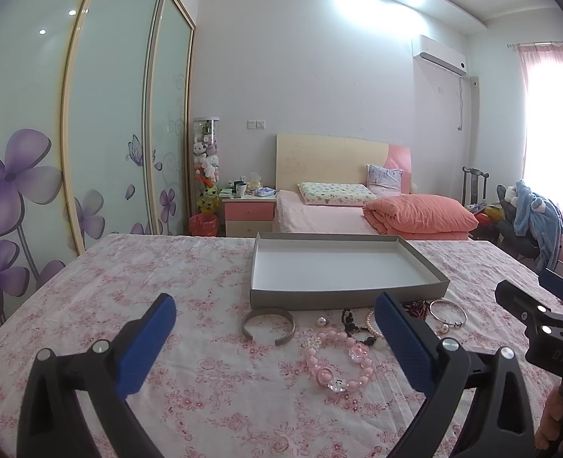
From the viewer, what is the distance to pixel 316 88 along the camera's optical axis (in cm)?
207.7

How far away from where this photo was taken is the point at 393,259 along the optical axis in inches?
18.51

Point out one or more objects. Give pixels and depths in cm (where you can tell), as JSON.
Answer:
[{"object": "pink nightstand", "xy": [248, 216], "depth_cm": 209.6}, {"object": "thin silver bangle", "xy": [449, 313]}, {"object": "grey cuff bangle", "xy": [269, 323]}, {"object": "empty grey box tray", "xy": [345, 298], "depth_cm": 31.3}, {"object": "bed", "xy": [355, 216], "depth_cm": 170.4}, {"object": "pink bead bracelet", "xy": [337, 360]}]

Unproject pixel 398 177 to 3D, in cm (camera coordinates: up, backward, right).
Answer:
(54.2, -226.1, 123.4)

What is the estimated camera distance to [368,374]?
212 millimetres

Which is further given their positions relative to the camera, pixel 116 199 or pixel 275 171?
pixel 275 171

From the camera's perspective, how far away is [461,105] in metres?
2.177

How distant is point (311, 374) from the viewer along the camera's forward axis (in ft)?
0.711

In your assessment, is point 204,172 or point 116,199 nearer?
point 116,199

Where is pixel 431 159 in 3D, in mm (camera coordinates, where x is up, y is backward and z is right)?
(840, -2413, 1830)

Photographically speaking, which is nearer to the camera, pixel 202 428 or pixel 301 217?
pixel 202 428

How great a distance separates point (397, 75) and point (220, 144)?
82.94 inches

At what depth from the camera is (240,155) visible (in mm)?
2251

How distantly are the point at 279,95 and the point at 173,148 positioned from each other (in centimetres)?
112.8

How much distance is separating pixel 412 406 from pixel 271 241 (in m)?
0.397

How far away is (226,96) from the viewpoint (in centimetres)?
203.2

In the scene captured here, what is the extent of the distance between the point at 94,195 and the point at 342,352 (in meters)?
1.163

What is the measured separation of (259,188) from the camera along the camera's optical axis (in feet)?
7.213
